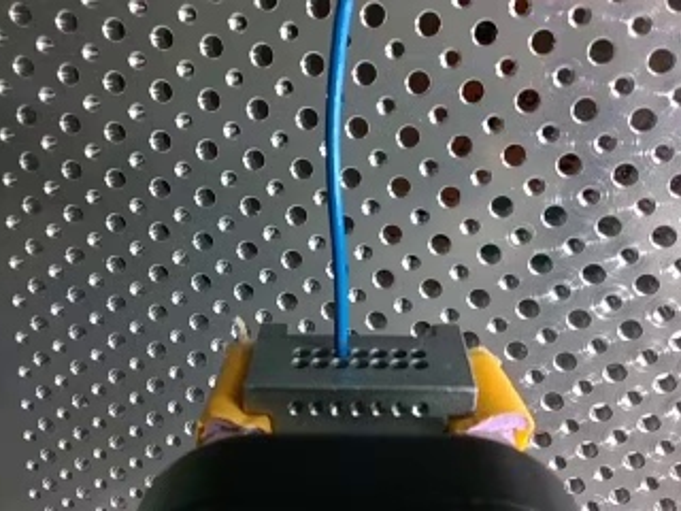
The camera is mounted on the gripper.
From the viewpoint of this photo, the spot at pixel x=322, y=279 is 27.5 cm away.
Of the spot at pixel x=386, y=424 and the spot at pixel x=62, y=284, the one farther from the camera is the spot at pixel x=62, y=284.
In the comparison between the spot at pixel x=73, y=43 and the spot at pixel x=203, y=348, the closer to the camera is the spot at pixel x=73, y=43.
